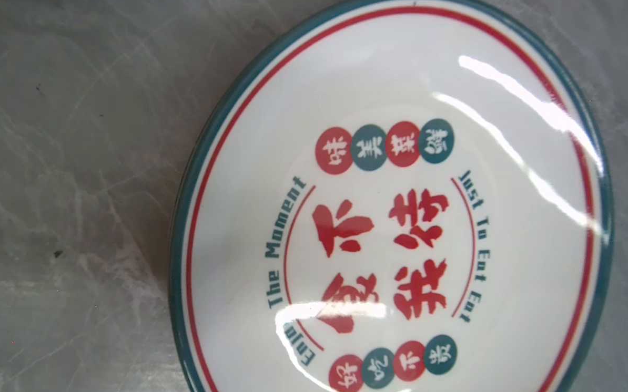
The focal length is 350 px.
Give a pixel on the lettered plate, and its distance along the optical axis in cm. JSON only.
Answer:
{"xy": [393, 248], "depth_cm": 16.8}

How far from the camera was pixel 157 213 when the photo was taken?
0.136 metres

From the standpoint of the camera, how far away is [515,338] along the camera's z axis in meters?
0.189

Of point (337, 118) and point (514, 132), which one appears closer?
point (337, 118)

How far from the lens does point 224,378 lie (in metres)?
0.124

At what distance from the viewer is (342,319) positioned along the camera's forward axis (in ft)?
0.523

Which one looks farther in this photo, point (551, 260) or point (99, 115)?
point (551, 260)

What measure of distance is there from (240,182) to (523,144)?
0.412 feet

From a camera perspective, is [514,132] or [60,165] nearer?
[60,165]

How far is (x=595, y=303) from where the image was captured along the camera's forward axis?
0.191 meters

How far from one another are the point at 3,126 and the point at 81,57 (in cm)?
3.8

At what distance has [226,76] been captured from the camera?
14.7 cm

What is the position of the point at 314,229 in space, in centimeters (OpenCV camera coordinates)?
(-0.1, 1.4, 15.3)

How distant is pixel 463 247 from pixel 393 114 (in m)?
0.068

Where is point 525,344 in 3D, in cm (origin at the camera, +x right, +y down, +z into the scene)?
(9.5, 6.6, 18.8)

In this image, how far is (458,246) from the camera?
0.181 m

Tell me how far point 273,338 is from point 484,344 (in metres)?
0.105

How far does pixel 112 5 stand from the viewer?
12.7cm
